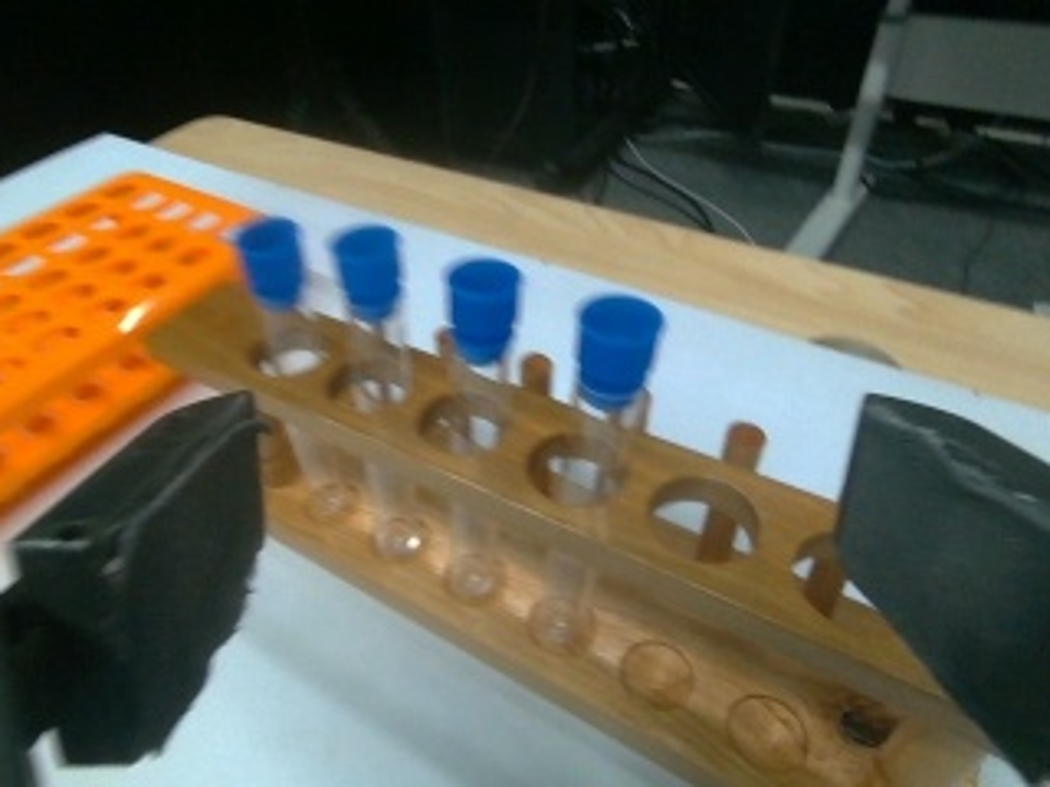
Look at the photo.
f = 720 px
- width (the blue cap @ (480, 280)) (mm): 14
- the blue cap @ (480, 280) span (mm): 22
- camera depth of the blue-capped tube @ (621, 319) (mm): 136
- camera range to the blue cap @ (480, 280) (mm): 149
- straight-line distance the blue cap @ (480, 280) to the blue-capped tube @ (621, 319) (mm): 31
